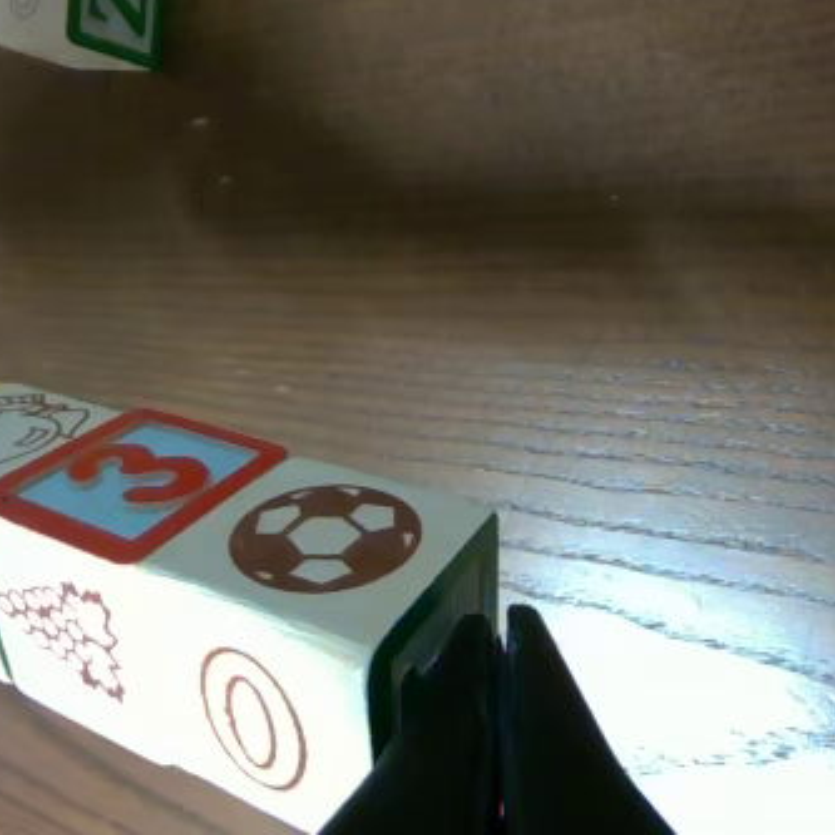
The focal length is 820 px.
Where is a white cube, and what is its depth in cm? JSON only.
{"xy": [229, 582], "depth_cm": 8.9}
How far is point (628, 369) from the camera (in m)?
0.17
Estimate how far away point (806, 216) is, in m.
0.16
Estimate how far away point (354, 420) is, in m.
0.20
